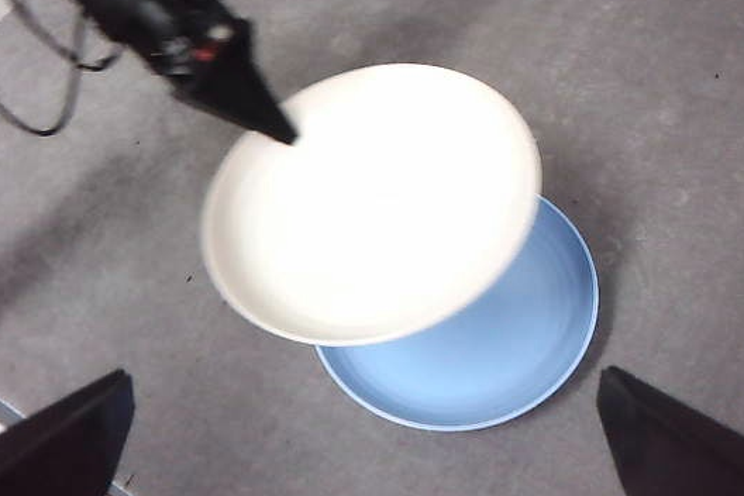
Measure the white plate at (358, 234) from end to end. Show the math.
Actual size ≈ 20.1 cm
Edges: (214, 283), (527, 127)
Size in the image = √((527 - 214)² + (283 - 127)²) = 350 px
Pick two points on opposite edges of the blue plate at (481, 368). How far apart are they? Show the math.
Actual size ≈ 17.4 cm
Edges: (373, 411), (594, 266)
Size in the image = √((594 - 373)² + (411 - 266)²) = 264 px
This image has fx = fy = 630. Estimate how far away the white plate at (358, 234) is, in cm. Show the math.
Distance = focal length · actual size / size in the image = 630 · 20.1 / 350 = 36.2 cm
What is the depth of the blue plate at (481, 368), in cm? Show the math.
Distance = focal length · actual size / size in the image = 630 · 17.4 / 264 = 41.5 cm
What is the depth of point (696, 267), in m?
0.436
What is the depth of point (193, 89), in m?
0.363
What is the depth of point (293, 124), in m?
0.412
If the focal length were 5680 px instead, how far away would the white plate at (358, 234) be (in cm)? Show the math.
Distance = focal length · actual size / size in the image = 5680 · 20.1 / 350 = 326.2 cm
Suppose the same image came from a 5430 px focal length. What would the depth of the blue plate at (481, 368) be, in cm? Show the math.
Distance = focal length · actual size / size in the image = 5430 · 17.4 / 264 = 357.9 cm
